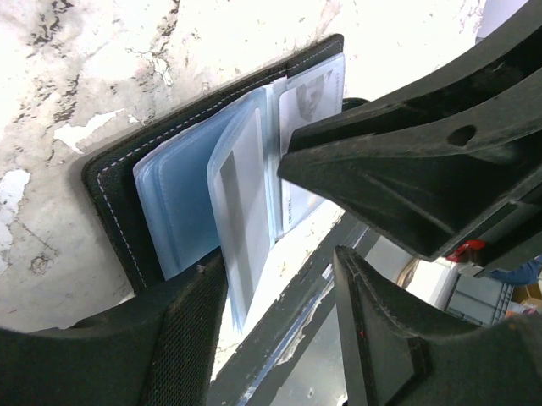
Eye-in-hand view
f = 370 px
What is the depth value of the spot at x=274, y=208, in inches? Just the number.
7.6
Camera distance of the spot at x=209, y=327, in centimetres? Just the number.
11.3
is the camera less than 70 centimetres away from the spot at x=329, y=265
Yes.
